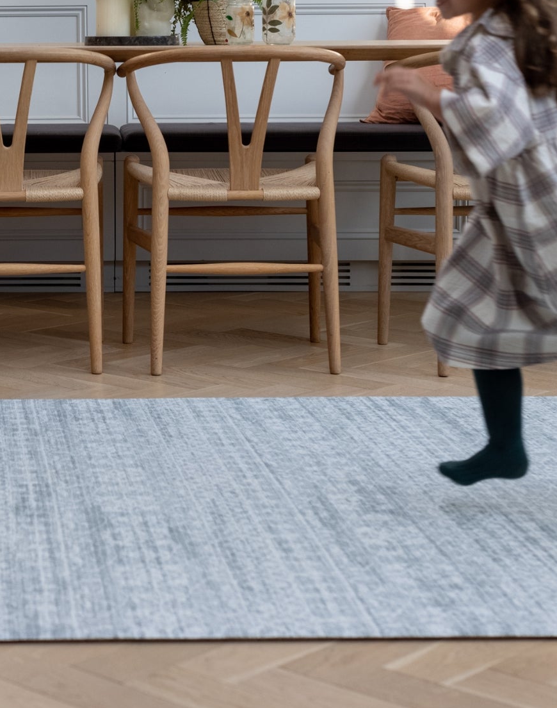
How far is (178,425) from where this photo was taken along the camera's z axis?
2.70 metres

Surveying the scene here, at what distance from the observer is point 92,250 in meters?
3.21

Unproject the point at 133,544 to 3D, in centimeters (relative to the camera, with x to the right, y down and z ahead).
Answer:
(-21, 27, 196)

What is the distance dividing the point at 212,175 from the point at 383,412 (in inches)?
40.2

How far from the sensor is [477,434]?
8.58 feet

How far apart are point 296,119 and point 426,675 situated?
11.7 ft

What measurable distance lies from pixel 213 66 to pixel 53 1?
2.16 ft

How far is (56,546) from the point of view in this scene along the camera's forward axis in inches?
76.6

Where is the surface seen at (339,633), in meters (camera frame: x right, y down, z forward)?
(0.07, 0.33, 1.64)

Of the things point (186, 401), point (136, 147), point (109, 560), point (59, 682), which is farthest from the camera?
point (136, 147)

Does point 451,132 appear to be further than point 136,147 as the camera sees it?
No

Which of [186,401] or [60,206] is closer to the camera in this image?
[186,401]

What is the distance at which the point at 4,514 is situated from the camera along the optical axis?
2099 mm

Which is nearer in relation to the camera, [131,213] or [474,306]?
[474,306]

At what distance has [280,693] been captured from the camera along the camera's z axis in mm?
1484

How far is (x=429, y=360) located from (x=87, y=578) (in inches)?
69.7

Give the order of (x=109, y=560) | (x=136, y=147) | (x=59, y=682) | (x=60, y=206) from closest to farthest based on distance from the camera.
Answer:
(x=59, y=682) → (x=109, y=560) → (x=60, y=206) → (x=136, y=147)

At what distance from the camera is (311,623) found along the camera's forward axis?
166 centimetres

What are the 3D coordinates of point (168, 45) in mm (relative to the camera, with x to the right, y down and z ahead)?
(-302, -842, 3705)

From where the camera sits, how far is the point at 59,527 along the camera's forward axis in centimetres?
203

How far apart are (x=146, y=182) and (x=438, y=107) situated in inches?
59.9

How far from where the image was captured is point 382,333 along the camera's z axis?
363 cm

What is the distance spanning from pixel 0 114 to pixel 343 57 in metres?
2.00
